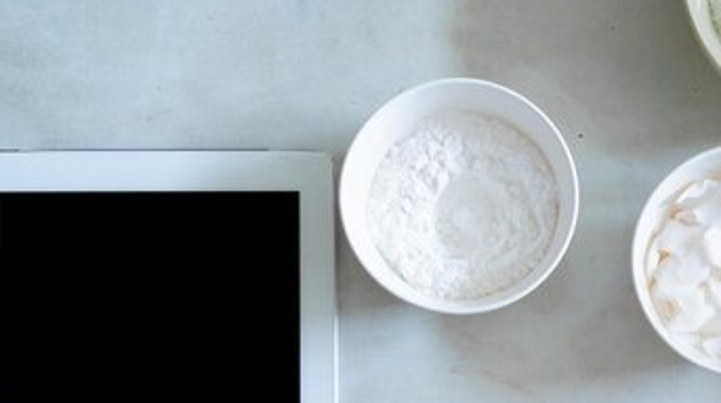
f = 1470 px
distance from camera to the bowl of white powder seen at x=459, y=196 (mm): 714
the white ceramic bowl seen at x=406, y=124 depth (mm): 717
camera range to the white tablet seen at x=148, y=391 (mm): 725
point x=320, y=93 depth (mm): 743
